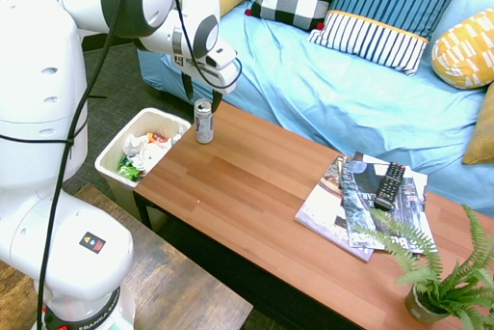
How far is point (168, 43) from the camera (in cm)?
79.8
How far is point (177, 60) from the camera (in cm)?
101.2
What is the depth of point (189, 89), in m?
1.060
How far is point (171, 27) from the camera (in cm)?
78.5
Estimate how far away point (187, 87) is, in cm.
106.2
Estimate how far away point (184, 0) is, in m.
0.834
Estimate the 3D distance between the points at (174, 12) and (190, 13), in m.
0.036
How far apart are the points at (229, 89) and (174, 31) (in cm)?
22.4
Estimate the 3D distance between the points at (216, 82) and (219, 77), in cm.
2.1
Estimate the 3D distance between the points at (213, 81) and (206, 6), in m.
0.204
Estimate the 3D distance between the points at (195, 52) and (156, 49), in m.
0.089
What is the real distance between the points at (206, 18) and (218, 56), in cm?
11.9
